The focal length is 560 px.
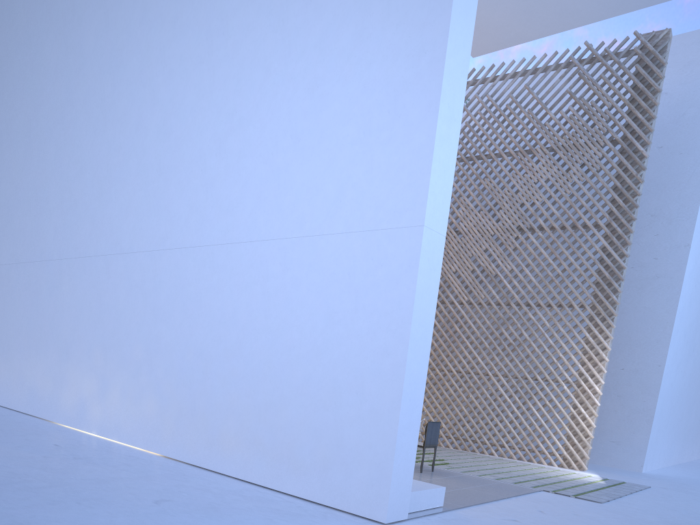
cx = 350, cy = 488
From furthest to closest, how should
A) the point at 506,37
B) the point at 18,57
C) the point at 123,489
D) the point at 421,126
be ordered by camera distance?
the point at 506,37 > the point at 18,57 > the point at 123,489 > the point at 421,126

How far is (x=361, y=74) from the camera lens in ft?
8.71

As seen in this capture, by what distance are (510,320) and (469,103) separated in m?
2.49

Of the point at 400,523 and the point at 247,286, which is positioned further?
the point at 247,286

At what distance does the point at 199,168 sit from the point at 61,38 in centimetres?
227

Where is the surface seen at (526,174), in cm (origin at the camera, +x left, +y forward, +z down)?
(-186, 595, -332)

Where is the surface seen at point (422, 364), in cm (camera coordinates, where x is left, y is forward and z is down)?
(-35, 272, -60)

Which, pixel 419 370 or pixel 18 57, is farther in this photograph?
pixel 18 57

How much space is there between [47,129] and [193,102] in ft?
6.80

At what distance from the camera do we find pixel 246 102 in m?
3.16

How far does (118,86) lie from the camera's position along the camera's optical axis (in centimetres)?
396

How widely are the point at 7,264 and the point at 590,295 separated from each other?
5747mm

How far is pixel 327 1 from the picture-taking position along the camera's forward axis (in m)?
2.74

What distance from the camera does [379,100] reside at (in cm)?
260

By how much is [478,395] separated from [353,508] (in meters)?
4.05

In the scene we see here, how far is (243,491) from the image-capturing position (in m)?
3.17

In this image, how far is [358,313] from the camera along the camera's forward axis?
9.10ft

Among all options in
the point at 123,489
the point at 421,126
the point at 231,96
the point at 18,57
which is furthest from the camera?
the point at 18,57

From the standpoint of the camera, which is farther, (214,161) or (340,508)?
(214,161)

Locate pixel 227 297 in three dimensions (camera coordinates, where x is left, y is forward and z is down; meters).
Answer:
(0.73, 3.39, -1.15)

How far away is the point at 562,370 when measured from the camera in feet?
19.5

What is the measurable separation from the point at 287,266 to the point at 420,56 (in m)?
1.12

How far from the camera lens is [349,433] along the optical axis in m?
2.87
